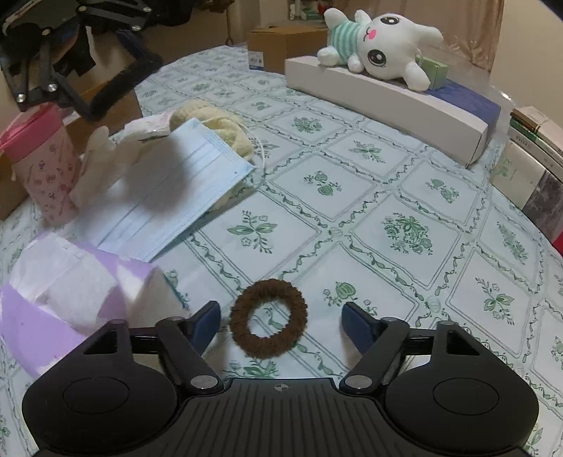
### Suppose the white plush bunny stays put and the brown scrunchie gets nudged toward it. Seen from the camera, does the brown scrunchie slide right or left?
right

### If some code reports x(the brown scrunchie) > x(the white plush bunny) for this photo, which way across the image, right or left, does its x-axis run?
left

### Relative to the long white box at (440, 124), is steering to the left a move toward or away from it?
away from

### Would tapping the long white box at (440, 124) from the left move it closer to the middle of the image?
no

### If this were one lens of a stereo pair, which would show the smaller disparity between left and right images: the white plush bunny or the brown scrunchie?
the white plush bunny

